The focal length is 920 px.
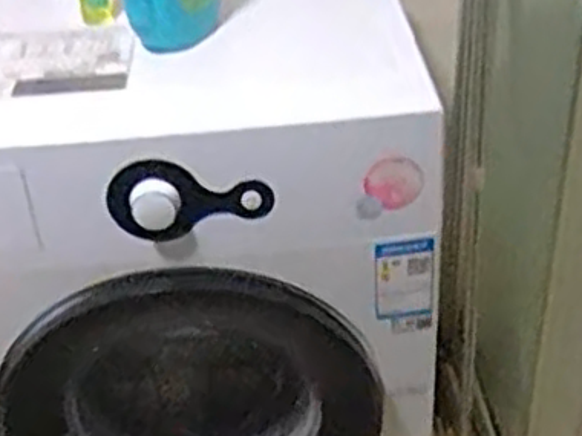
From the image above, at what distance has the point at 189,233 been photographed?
37.78 inches

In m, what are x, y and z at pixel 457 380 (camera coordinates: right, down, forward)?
(0.282, 0.275, 1.524)

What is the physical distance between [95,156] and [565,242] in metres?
0.71

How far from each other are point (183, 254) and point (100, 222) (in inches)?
3.54

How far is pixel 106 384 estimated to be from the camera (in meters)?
1.11

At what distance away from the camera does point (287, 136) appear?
3.059ft

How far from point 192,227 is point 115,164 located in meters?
0.10

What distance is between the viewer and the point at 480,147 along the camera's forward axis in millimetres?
1375

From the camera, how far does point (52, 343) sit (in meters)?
1.08

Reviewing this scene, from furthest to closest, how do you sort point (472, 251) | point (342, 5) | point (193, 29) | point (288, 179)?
point (472, 251), point (342, 5), point (193, 29), point (288, 179)

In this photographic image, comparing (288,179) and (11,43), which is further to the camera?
(11,43)

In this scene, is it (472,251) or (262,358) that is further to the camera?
(472,251)

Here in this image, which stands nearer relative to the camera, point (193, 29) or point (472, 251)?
point (193, 29)

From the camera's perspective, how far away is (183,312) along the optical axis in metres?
1.05

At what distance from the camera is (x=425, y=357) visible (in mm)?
1087

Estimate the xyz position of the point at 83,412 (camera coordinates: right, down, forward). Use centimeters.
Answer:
(-25.2, 23.8, 112.8)

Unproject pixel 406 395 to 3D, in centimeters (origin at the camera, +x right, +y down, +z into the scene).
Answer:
(13.8, 21.3, 108.0)

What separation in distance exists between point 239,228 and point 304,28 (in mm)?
327

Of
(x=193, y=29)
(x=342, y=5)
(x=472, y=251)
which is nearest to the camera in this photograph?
(x=193, y=29)

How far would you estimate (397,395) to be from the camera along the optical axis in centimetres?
108.3

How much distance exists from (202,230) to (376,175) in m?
0.19

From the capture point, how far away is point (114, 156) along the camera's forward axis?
3.025ft

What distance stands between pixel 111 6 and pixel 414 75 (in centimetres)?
37.8
